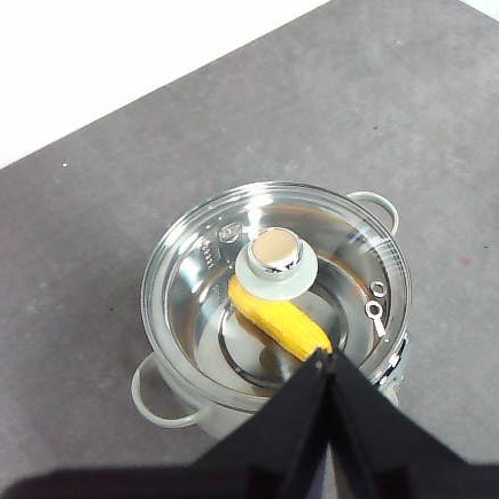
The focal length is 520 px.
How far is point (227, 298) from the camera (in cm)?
53.9
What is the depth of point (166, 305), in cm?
46.6
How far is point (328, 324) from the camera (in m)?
0.553
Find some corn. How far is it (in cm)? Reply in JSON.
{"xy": [279, 319], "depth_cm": 50.8}
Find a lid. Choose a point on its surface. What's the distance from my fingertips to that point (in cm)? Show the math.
Where the fingertips would meet: at (331, 385), depth ≈ 12.3 cm
Lid: at (302, 244), depth ≈ 44.9 cm
Forward = object depth − fingertip depth = 44.9 − 12.3 = 32.6 cm
Right of the fingertips ≈ -2.3 cm
Down from the fingertips ≈ -4.3 cm
Total distance = √(forward² + right² + down²) = √(32.6² + (-2.3)² + (-4.3)²) = 33.0 cm
